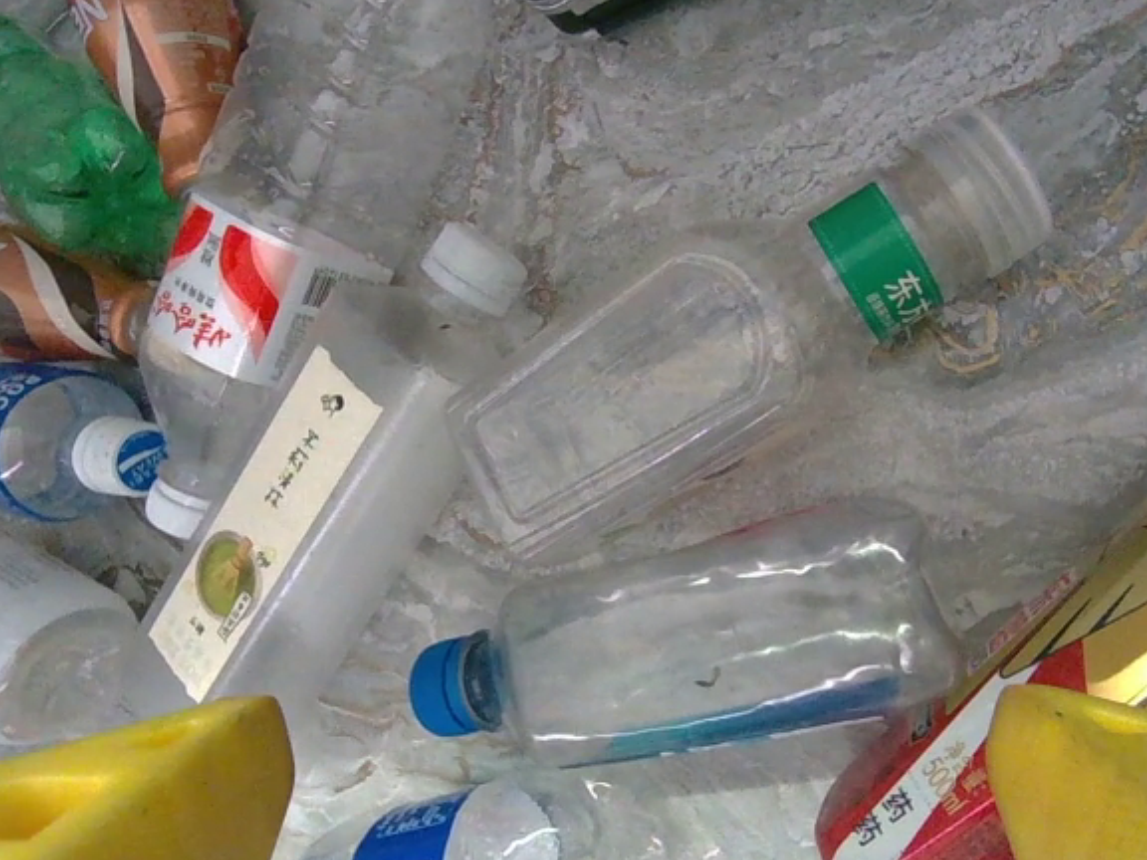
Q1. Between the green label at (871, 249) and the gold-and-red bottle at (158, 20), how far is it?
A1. Around 0.278 meters.

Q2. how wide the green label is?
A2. Around 0.018 meters.

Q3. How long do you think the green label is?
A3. Around 0.035 meters.

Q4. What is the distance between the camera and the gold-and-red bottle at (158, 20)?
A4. Around 0.287 meters.

